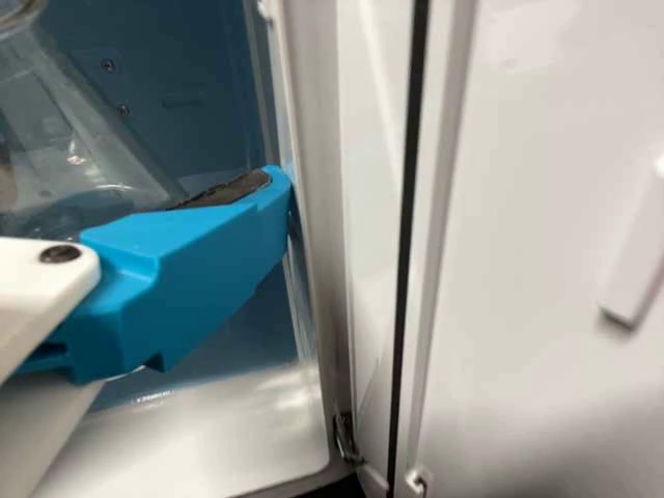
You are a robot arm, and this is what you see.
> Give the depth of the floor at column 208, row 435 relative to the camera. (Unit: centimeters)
The floor at column 208, row 435 sits about 26.7 cm away.
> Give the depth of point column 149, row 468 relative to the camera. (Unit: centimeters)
Point column 149, row 468 sits about 25.4 cm away.
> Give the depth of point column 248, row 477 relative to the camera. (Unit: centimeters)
Point column 248, row 477 sits about 24.7 cm away.
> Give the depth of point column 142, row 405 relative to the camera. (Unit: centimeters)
Point column 142, row 405 sits about 28.1 cm away.
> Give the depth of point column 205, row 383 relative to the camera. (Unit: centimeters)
Point column 205, row 383 sits about 29.2 cm away.
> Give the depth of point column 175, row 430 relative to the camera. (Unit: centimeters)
Point column 175, row 430 sits about 27.0 cm away.
